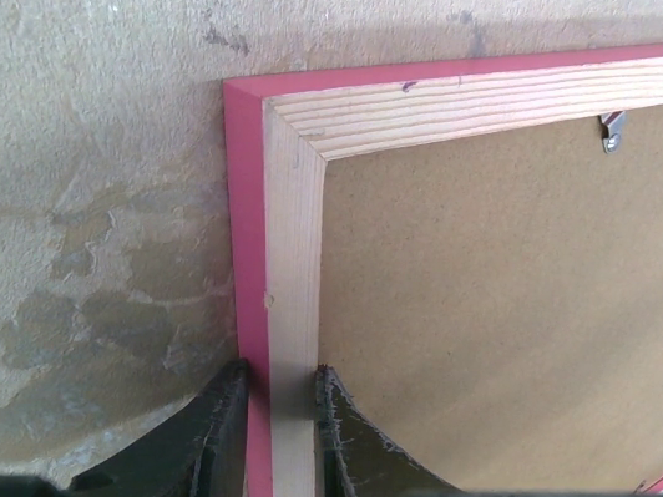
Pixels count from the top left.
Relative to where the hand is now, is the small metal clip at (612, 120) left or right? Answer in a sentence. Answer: To line up with the small metal clip at (612, 120), the gripper must shift right.
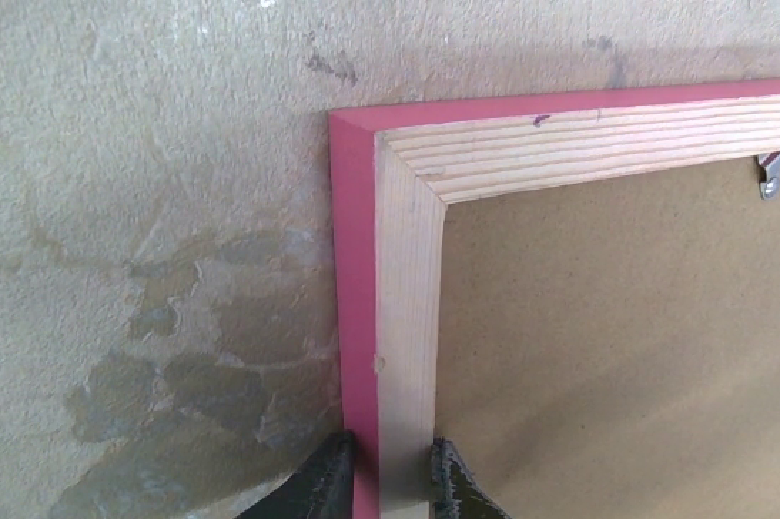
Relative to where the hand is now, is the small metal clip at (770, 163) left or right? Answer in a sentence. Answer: To line up with the small metal clip at (770, 163), the gripper must shift right.
